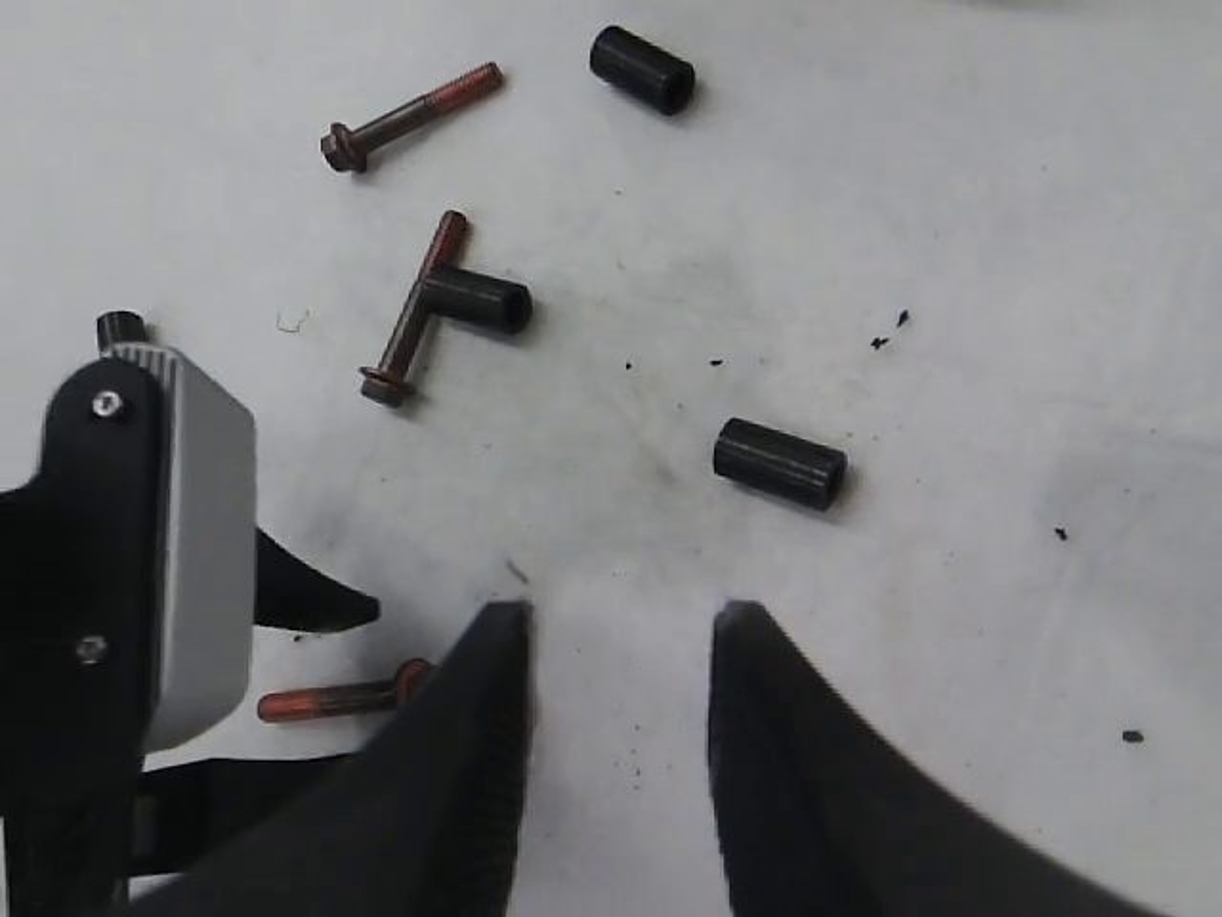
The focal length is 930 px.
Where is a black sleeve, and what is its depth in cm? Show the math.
Pixel: (779, 463)
Edge pixels: (714, 442), (843, 485)
Size in the image = sqrt((843 - 714)^2 + (485 - 442)^2) = 136 px
Actual size ≈ 3.8 cm
Depth = focal length * actual size / size in the image = 930 * 3.8 / 136 = 26.0 cm
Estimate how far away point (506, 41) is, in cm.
35.7
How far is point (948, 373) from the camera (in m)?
0.263
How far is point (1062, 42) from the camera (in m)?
0.272
